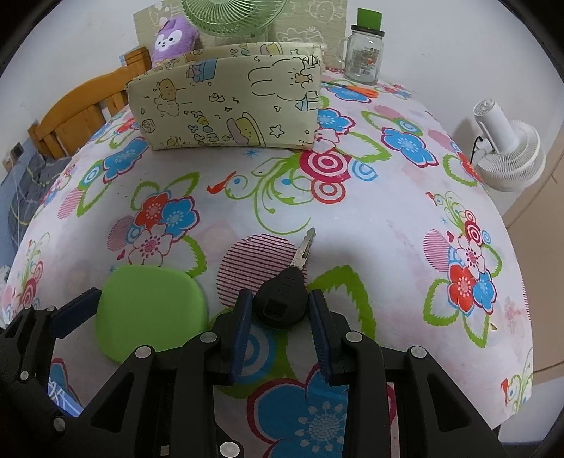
what depth is point [129, 341] at
Answer: Around 10.5 centimeters
Give me the direct distance from the key at [280, 299] to point [129, 341].
Answer: Around 10.5 centimeters
Depth check: which is nearer the camera, the key at [280, 299] or point [399, 236]?
Answer: The key at [280, 299]
I'd like the distance from the camera to point [124, 237].
Answer: Around 15.4 centimeters
Depth estimate for point [320, 349], please.
Answer: Around 8.1 centimeters
the depth at point [118, 250]?
Answer: Around 14.8 centimeters
Find the distance between point [361, 300] and the camera.
Answer: Around 12.5 centimeters
Depth estimate for point [349, 339], please.
Answer: Around 7.5 centimeters
